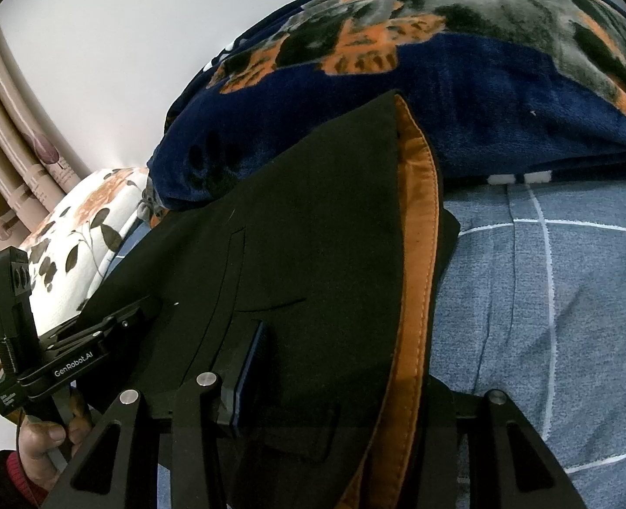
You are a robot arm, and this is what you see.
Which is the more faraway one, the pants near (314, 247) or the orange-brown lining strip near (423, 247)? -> the pants
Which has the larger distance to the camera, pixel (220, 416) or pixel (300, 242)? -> Pixel (300, 242) is more distant.
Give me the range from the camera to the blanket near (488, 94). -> I'd estimate 94 mm.
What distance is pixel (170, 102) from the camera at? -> It's about 377 mm away.
